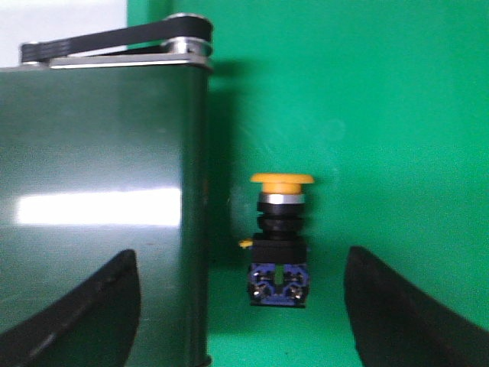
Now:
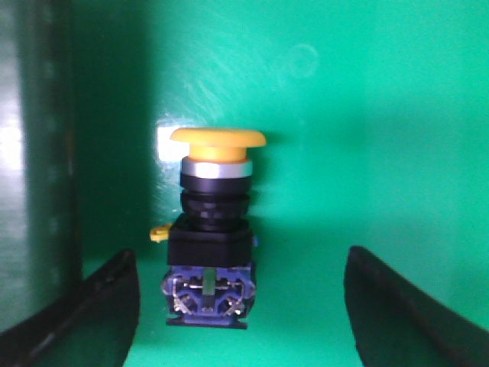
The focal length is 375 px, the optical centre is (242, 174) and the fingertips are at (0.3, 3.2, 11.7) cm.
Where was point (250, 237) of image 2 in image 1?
[304, 245]
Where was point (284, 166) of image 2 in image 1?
[325, 200]
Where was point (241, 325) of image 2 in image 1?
[301, 305]
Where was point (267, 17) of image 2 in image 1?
[310, 103]
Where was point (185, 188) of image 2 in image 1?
[261, 211]
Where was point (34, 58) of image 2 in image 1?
[191, 125]
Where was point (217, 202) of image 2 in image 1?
[283, 220]
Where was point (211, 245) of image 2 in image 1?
[279, 248]
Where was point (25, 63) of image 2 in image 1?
[186, 127]
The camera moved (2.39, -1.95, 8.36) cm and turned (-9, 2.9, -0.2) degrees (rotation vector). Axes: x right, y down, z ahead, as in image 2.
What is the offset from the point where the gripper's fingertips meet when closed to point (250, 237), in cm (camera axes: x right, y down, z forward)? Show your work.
In image 1: (304, 245)
Lens distortion: small
Corrected for the turn = (304, 245) rotated by (9, -2.9, 0.2) degrees = (284, 185)
Shift in y = 185 − 237 = -52 px
Pixels from centre = 185 − 174 = 11 px
Depth = (focal length × move down − pixels from centre × move ahead) ÷ shift = (375 × (-1.95) − 11 × 8.36) ÷ (-52) = (-731.25 − 91.96) ÷ (-52) = -823.21 ÷ (-52) = 15.8 cm
Right of the camera = (x − centre x) × depth ÷ focal length = (250 − 242) × 15.8 ÷ 375 = 0.3 cm
Down from the camera = (y − centre y) × depth ÷ focal length = (237 − 174) × 15.8 ÷ 375 = 2.7 cm
Offset = (right, down, depth) − fingertips = (0.3, 2.7, 15.8) − (0.3, 3.2, 11.7) = (0.0, -0.5, 4.1) cm
Between the fingers? no
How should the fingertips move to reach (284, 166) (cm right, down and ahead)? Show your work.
In image 1: (325, 200)
Lens distortion: small
Corrected for the turn = (325, 200) rotated by (9, -2.9, 0.2) degrees = (305, 141)
Shift in y = 141 − 166 = -25 px
Pixels from centre = 141 − 174 = -33 px
Depth = (focal length × move down − pixels from centre × move ahead) ÷ shift = (375 × (-1.95) − (-33) × 8.36) ÷ (-25) = (-731.25 − (-275.88)) ÷ (-25) = -455.37 ÷ (-25) = 18.2 cm
Right of the camera = (x − centre x) × depth ÷ focal length = (284 − 242) × 18.2 ÷ 375 = 2.0 cm
Down from the camera = (y − centre y) × depth ÷ focal length = (166 − 174) × 18.2 ÷ 375 = -0.4 cm
Offset = (right, down, depth) − fingertips = (2.0, -0.4, 18.2) − (0.3, 3.2, 11.7) = (1.7, -3.6, 6.5) cm
Between the fingers? no
